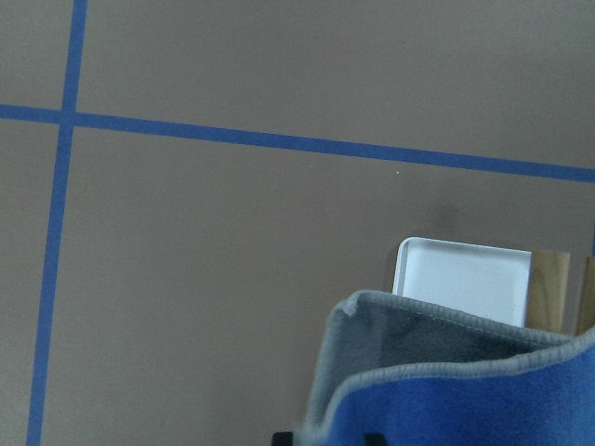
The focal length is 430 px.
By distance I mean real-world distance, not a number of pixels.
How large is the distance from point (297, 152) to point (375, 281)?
11.1cm

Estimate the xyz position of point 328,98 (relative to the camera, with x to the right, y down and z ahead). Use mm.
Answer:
(23, -94, 319)

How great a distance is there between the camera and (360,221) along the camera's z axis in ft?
1.051

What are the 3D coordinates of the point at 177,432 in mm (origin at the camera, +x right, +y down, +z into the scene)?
(-89, 152, 317)

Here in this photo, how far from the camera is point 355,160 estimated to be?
1.050ft

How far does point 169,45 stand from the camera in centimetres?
31.5

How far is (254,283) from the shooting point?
1.045 ft

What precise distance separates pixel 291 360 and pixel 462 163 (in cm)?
19.4

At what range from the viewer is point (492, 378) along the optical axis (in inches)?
6.68

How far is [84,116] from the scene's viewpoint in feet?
1.031

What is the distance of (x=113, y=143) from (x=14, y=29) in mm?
110

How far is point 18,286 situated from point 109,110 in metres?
0.145

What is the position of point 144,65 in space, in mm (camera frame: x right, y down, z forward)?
(-112, -117, 315)

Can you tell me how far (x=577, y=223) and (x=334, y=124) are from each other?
0.198 metres

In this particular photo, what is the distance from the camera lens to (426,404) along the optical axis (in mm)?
172

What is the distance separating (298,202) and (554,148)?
0.196 meters

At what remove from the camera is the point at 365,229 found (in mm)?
321

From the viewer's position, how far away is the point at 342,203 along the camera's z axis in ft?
1.050

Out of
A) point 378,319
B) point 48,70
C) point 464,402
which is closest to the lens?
point 464,402

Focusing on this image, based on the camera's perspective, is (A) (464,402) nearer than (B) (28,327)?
Yes

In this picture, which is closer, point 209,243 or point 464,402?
point 464,402

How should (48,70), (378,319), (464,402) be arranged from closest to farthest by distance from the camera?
1. (464,402)
2. (378,319)
3. (48,70)

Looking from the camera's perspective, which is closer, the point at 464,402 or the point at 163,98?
the point at 464,402
